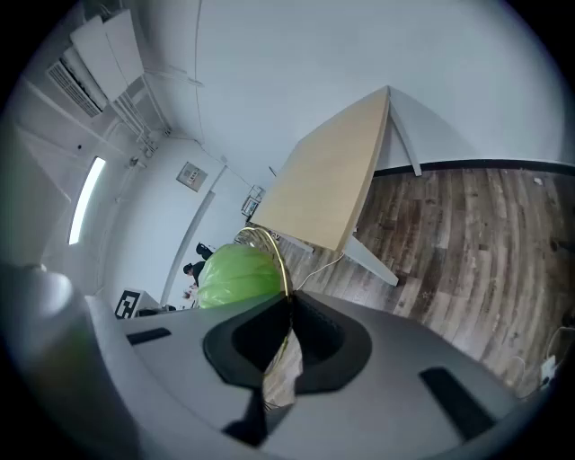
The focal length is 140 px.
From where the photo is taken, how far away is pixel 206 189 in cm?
265.2

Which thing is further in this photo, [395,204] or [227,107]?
[227,107]

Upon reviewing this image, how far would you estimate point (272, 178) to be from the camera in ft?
7.803

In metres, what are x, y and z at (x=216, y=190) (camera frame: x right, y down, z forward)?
(-1.594, -0.821, 2.753)

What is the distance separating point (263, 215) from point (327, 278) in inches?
30.16

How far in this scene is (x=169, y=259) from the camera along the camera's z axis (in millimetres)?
2363

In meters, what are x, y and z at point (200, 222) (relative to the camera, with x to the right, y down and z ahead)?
(-1.910, -0.119, 2.646)

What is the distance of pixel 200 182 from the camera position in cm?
259.6

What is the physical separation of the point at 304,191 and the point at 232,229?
2.691 meters

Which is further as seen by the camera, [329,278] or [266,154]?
[266,154]

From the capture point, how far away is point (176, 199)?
2393 millimetres

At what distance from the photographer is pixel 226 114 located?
134.1 cm

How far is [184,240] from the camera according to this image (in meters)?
2.507

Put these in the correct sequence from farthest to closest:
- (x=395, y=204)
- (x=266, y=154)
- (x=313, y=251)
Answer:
(x=266, y=154)
(x=313, y=251)
(x=395, y=204)

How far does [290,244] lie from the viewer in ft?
5.792

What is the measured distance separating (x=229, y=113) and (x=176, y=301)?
12.624ft

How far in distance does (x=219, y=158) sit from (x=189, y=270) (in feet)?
7.950

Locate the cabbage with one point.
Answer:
(233, 275)
